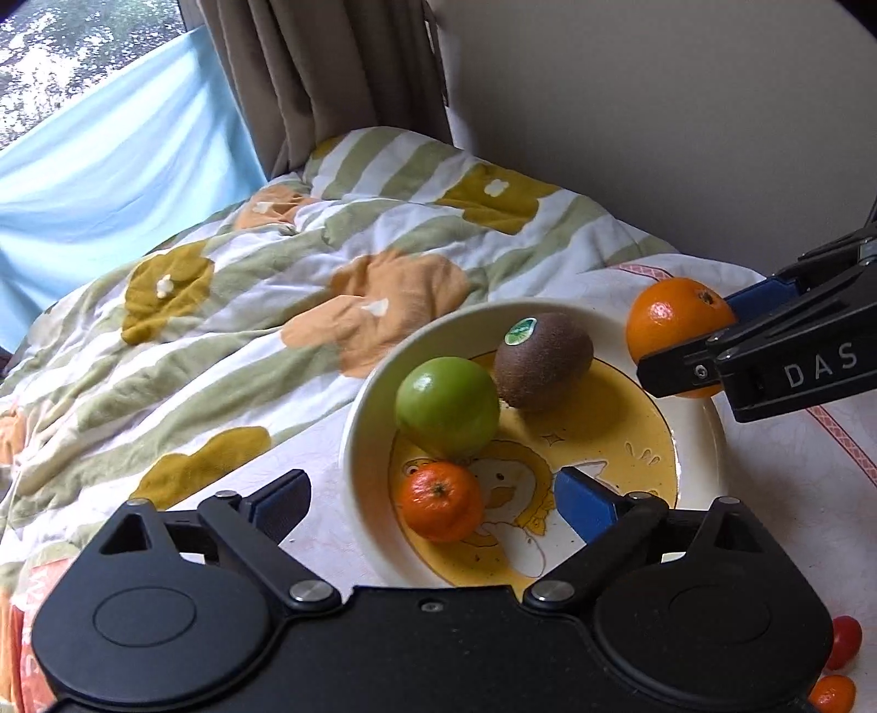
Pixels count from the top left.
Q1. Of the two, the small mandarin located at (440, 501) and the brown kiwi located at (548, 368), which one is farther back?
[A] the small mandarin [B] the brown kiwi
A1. [B] the brown kiwi

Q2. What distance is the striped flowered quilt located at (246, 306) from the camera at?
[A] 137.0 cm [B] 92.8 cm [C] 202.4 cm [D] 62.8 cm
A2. [D] 62.8 cm

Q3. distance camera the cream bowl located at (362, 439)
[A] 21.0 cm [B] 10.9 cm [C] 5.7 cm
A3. [A] 21.0 cm

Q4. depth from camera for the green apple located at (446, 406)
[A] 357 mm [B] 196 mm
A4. [B] 196 mm

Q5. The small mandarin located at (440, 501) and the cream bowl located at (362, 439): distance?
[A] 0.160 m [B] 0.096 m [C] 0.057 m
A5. [C] 0.057 m

